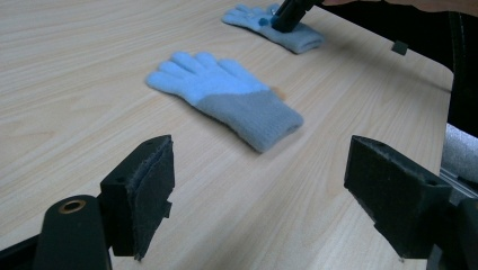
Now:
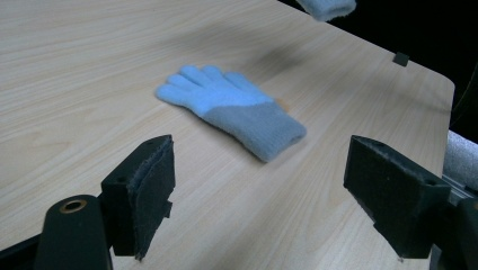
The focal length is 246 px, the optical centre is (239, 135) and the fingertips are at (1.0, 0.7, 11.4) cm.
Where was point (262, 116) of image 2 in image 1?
[257, 105]
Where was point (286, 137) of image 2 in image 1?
[283, 127]
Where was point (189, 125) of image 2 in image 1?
[182, 114]
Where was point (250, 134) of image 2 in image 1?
[245, 123]
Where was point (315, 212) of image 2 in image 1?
[312, 203]
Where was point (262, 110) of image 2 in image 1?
[257, 99]
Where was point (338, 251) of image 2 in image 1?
[336, 243]
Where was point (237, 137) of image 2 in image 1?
[231, 127]
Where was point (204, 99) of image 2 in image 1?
[197, 87]
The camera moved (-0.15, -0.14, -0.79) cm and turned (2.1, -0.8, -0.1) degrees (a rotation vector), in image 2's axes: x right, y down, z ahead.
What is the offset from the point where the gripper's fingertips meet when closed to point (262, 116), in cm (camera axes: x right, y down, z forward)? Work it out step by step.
Same point in image 1: (257, 105)
Lens distortion: small
Without the rotation = (257, 105) rotated by (-2.1, 0.8, 0.1) degrees = (260, 114)
Parallax in x = 260 - 262 = -2 px, too small to triangulate
Depth by eye ~ 20.6 cm
Right of the camera = (x - centre x) * depth / focal length = (262 - 239) * 20.6 / 246 = 1.9 cm
Down from the camera = (y - centre y) * depth / focal length = (116 - 135) * 20.6 / 246 = -1.6 cm
Offset = (right, down, depth) - fingertips = (1.9, -1.6, 20.6) - (1.0, 0.7, 11.4) = (0.9, -2.3, 9.2) cm
Would the fingertips close on that exact spot? no
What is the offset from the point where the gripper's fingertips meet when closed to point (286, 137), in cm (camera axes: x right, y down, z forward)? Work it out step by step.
Same point in image 1: (283, 127)
Lens distortion: small
Without the rotation = (283, 127) rotated by (-2.1, 0.8, 0.1) degrees = (287, 136)
Parallax in x = 287 - 286 = 1 px, too small to triangulate
Depth by eye ~ 19.3 cm
Right of the camera = (x - centre x) * depth / focal length = (286 - 239) * 19.3 / 246 = 3.7 cm
Down from the camera = (y - centre y) * depth / focal length = (137 - 135) * 19.3 / 246 = 0.2 cm
Offset = (right, down, depth) - fingertips = (3.7, 0.2, 19.3) - (1.0, 0.7, 11.4) = (2.7, -0.5, 7.9) cm
Would the fingertips close on that exact spot? no
